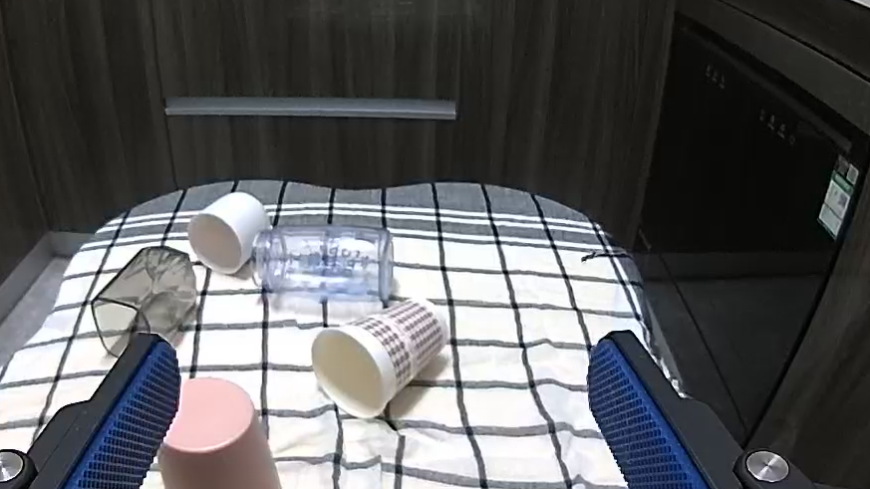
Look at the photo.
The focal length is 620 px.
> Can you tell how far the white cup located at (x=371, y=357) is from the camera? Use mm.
410mm or so.
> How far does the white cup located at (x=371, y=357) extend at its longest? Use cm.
11cm, roughly.
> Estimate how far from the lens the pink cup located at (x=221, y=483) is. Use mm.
291mm, roughly.
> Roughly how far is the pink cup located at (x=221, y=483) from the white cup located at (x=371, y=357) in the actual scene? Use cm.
It comes to 15cm.
